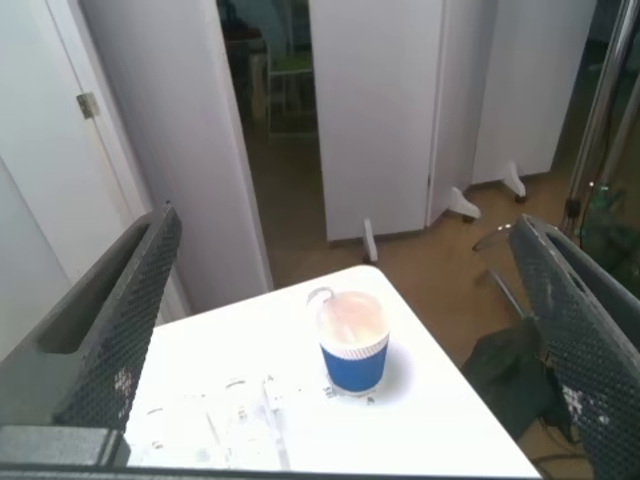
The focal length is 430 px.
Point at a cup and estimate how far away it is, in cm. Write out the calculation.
Location: (352, 326)
Endpoints: (341, 292), (369, 388)
Size in pixels = √((369 − 341)² + (388 − 292)²) = 100 px
Actual size ≈ 10.0 cm
Distance from the camera = focal length × actual size ÷ size in pixels = 430 × 10.0 ÷ 100 = 43.0 cm
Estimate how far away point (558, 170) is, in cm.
207.5
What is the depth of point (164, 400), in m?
0.464
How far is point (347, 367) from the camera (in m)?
0.411
